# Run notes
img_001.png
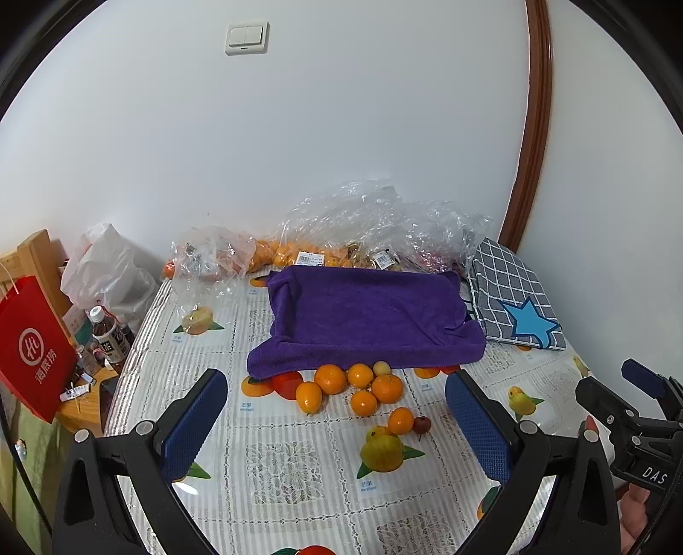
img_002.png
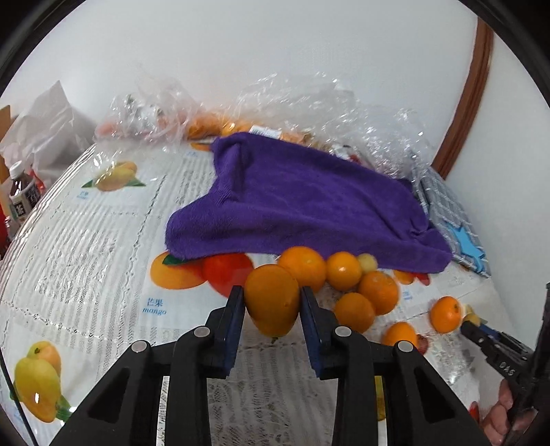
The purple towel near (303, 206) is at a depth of two hundred fifty-one millimetres.
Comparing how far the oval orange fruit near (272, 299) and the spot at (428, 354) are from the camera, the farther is the spot at (428, 354).
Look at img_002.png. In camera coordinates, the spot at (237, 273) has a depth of one hundred sixty-three millimetres.
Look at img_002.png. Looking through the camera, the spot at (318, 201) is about two hundred sixty-eight millimetres away.
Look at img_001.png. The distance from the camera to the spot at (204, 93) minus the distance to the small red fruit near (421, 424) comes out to one hundred five millimetres.
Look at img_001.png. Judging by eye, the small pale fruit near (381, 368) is three hundred forty-three millimetres from the camera.
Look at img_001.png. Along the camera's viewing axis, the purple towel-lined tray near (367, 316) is four hundred fifty-four millimetres out.
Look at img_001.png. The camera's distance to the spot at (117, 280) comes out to four hundred fifteen millimetres.
